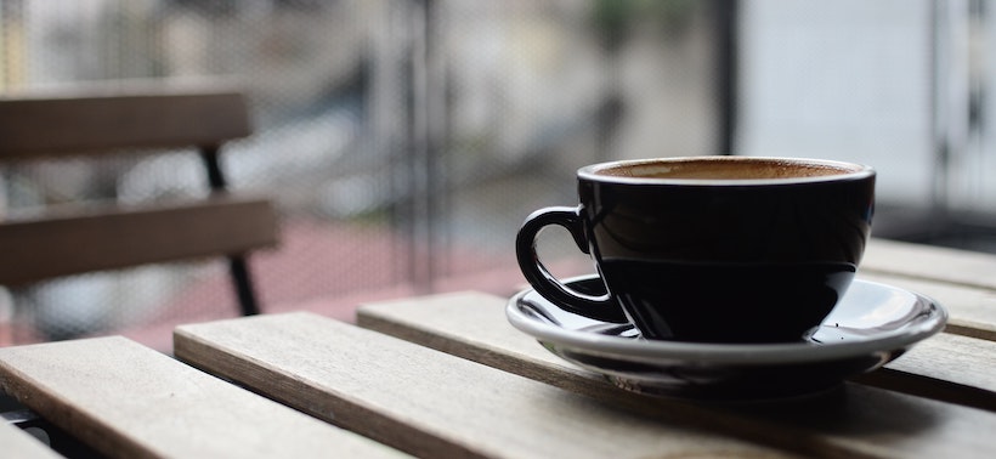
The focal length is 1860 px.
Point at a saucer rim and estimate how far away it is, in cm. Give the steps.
Pixel: (731, 351)
Edges: (513, 326), (943, 326)
Size in the image = 943 - 513 = 430 px
Physical size: about 13.7 cm
Distance = focal length * physical size / size in the image = 1860 * 13.7 / 430 = 59.3 cm
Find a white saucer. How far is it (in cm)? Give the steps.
Pixel: (735, 363)
Edges: (516, 327), (943, 327)
Size in the image = 943 - 516 = 427 px
Physical size: about 13.9 cm
Distance = focal length * physical size / size in the image = 1860 * 13.9 / 427 = 60.5 cm
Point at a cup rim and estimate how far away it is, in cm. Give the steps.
Pixel: (713, 182)
Edges: (577, 173), (873, 170)
Size in the image = sqrt((873 - 577)^2 + (173 - 170)^2) = 296 px
Physical size: about 10.1 cm
Distance = focal length * physical size / size in the image = 1860 * 10.1 / 296 = 63.5 cm
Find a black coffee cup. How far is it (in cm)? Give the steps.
Pixel: (711, 244)
Edges: (516, 254), (866, 237)
Size in the image = sqrt((866 - 516)^2 + (254 - 237)^2) = 350 px
Physical size: about 11.6 cm
Distance = focal length * physical size / size in the image = 1860 * 11.6 / 350 = 61.6 cm
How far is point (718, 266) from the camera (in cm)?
60.7
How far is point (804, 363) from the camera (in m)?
0.584
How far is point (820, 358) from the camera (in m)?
0.582
